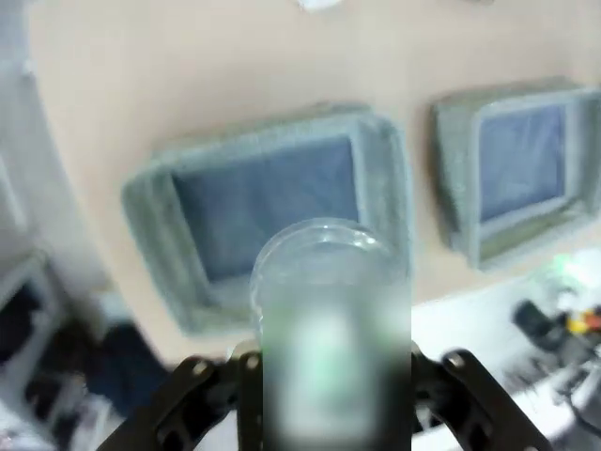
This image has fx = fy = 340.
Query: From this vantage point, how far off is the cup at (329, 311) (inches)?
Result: 4.1 in
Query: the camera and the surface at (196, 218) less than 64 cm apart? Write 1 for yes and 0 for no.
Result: 1
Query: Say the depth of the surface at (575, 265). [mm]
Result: 678 mm
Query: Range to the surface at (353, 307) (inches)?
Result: 4.1 in
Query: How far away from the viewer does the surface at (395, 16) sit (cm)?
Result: 32.7 cm
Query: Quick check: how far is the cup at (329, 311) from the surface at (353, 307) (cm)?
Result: 0.8 cm
